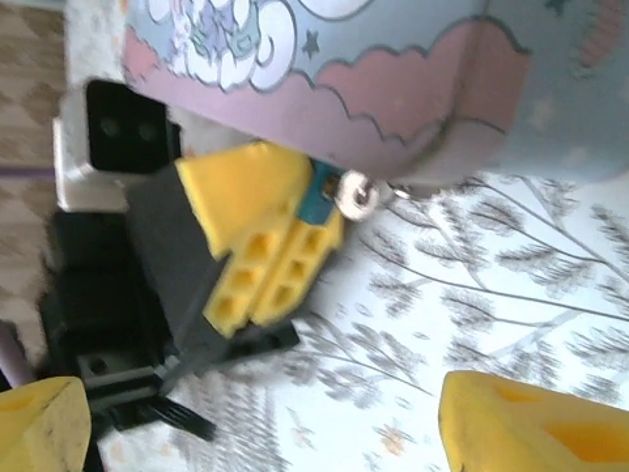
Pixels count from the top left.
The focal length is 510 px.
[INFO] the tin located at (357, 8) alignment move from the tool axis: Right 1.8 centimeters, up 6.5 centimeters.
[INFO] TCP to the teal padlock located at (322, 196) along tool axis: 7.1 centimeters.
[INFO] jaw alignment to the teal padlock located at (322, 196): Right 1.9 centimeters, up 0.8 centimeters.
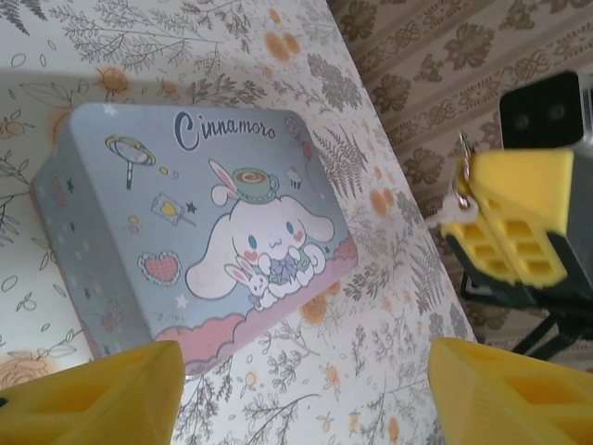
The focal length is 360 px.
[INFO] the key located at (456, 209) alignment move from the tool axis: Right 6.3 centimeters, up 1.2 centimeters.
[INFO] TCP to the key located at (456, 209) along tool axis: 6.7 centimeters.
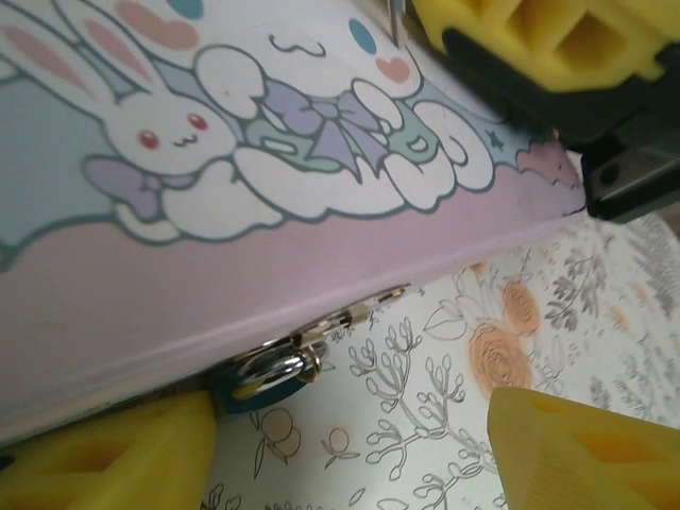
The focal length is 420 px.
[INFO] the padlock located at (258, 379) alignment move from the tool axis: Left 2.0 centimeters, up 0.9 centimeters.
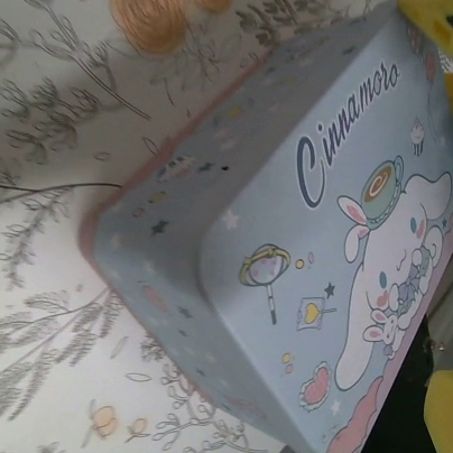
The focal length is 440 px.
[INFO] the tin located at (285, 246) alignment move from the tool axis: Right 2.5 centimeters, up 0.9 centimeters.
